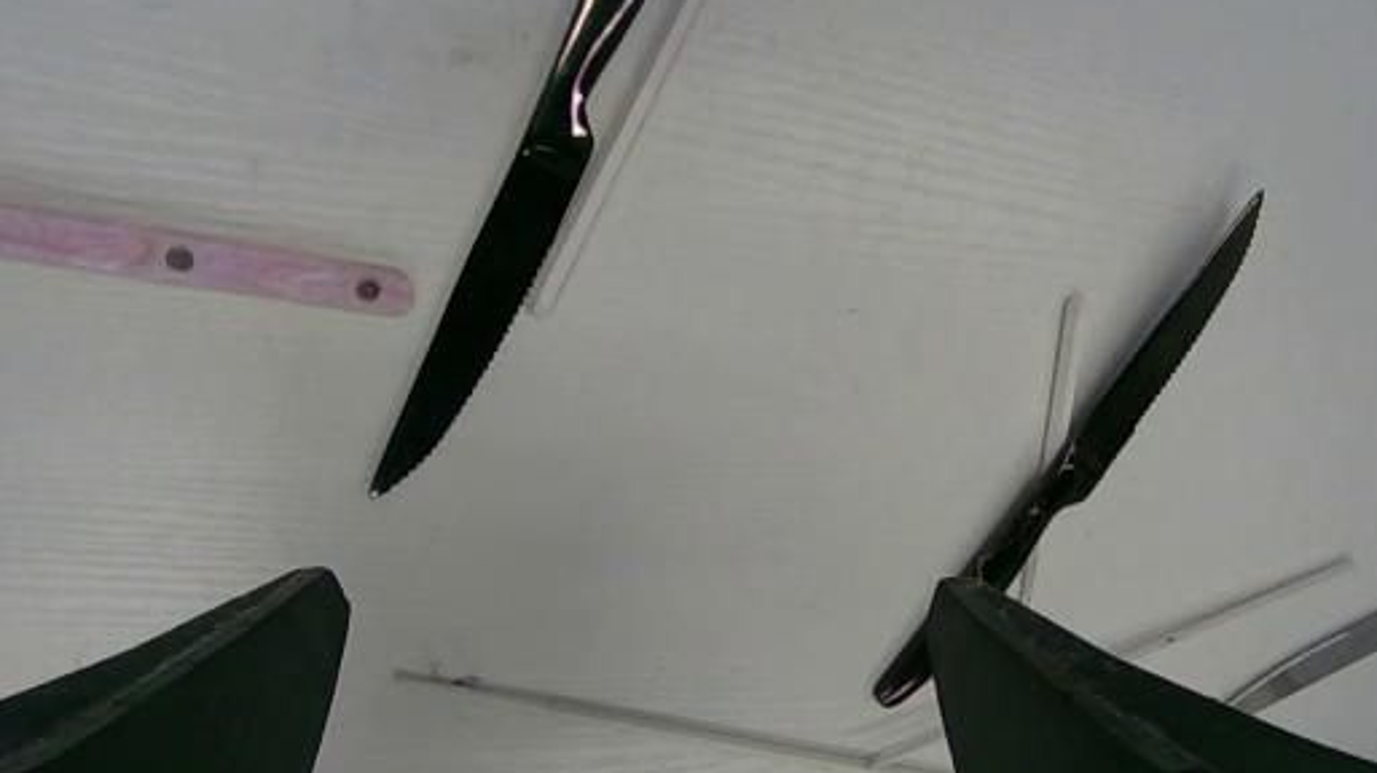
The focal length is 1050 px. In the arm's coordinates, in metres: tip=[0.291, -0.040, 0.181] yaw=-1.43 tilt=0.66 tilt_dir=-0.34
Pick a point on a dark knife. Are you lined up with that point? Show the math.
Dark knife: pixel (540, 183)
Where the gripper would land if lowered vertically: (462, 369)
Error right in the image ~ 0.023 m
Error up in the image ~ 0.051 m
Image right, in the arm's axes = (cos(yaw), sin(yaw)) = (cos(-1.43), sin(-1.43)) = (0.140, -0.990)
Image up, in the arm's axes = (-sin(yaw), cos(yaw)) = (0.990, 0.140)
Move = error right * image right + error up * image up = 0.023 * (0.140, -0.990) + 0.051 * (0.990, 0.140) = (0.054, -0.016) m
Goal = tip + move = (0.291, -0.040) + (0.054, -0.016) = (0.345, -0.056) m
Length of the move = sqrt(0.054**2 + (-0.016)**2) = 0.056 m
Lined up (within 0.02 m)? 0.056 >= 0.02, so no
